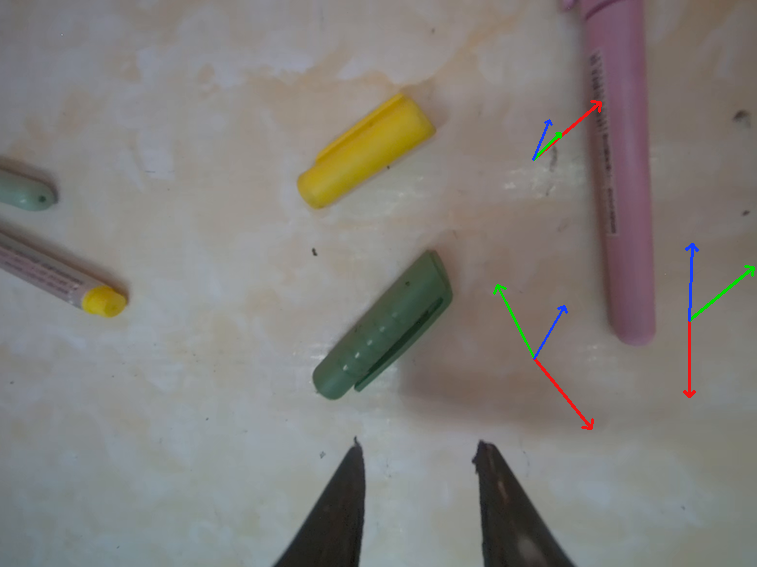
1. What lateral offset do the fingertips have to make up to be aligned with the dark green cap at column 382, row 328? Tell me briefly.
10 millimeters to the left, approximately.
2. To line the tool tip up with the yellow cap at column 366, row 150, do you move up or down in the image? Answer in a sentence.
Camera frame says up.
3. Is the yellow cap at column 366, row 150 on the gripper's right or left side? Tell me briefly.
Left for the yellow cap at column 366, row 150.
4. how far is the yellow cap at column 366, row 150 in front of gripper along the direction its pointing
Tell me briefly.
33 millimeters ahead.
